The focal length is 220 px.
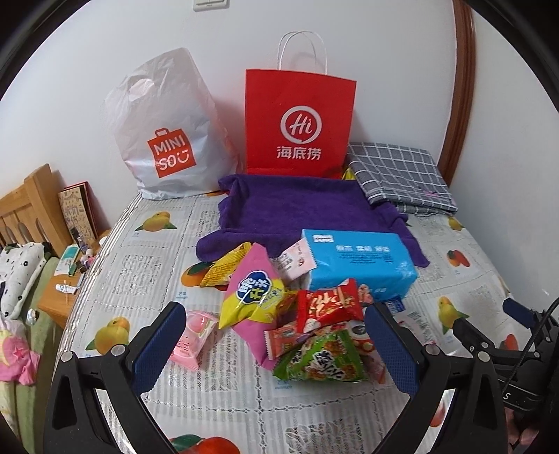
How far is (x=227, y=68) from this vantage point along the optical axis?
1.241 feet

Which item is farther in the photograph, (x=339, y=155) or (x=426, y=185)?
(x=426, y=185)

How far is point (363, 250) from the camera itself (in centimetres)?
25.6

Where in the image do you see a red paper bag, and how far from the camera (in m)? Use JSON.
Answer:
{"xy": [300, 119], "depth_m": 0.374}

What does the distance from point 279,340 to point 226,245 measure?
6.17 inches

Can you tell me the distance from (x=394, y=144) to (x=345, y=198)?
306mm

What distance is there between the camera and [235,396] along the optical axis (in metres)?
0.170

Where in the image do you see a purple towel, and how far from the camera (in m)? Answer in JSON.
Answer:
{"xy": [290, 210], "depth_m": 0.412}

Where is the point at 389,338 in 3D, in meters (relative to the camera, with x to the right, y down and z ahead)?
(0.050, 0.043, 0.079)

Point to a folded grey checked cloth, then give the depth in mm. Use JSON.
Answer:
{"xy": [398, 175], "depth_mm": 476}

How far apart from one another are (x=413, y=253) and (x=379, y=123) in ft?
1.348

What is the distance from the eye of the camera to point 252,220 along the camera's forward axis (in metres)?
0.381

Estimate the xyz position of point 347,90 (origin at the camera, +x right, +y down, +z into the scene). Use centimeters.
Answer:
(14.3, -30.5, 33.4)

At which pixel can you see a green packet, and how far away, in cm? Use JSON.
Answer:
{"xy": [321, 360], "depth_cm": 16.5}

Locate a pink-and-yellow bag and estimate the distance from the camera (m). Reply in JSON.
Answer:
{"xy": [253, 290], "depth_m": 0.201}

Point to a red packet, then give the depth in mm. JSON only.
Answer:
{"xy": [330, 304], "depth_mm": 203}

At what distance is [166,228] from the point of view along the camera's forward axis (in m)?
0.356

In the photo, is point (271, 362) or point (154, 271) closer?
point (271, 362)

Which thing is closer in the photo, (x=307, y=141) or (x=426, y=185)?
(x=307, y=141)

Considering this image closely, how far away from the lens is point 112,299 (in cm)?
23.6

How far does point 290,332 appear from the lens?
201 millimetres

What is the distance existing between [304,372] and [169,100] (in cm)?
43.3

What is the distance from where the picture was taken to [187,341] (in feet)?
0.627
